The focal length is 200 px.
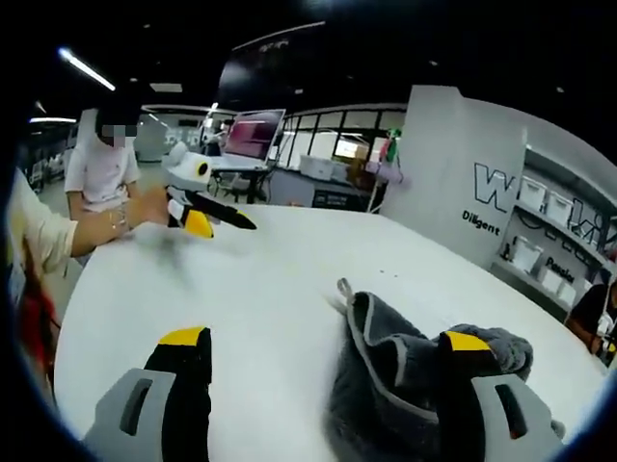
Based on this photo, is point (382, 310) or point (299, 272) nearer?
point (382, 310)

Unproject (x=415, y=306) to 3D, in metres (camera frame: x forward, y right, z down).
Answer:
(0.335, 0.177, 0.121)

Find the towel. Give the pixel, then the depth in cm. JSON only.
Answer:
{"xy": [405, 376], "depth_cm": 9.7}

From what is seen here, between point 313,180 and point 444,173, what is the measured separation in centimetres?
165.4

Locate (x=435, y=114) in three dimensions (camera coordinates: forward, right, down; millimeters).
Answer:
(2007, 1530, -1696)

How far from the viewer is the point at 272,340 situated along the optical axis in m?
0.21

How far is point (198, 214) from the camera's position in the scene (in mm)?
230

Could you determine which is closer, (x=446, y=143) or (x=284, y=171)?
(x=446, y=143)

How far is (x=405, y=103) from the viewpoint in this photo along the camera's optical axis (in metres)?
2.85

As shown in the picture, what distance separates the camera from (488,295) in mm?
449

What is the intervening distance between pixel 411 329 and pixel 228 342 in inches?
8.78

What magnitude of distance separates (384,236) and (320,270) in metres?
0.42

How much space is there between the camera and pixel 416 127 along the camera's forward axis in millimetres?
2236

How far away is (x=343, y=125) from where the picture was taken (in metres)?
4.19

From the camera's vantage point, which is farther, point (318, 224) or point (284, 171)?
point (284, 171)

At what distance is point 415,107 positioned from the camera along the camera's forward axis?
217.2 cm

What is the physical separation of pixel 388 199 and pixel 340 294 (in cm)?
260.8

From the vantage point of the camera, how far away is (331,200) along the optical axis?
2458 mm
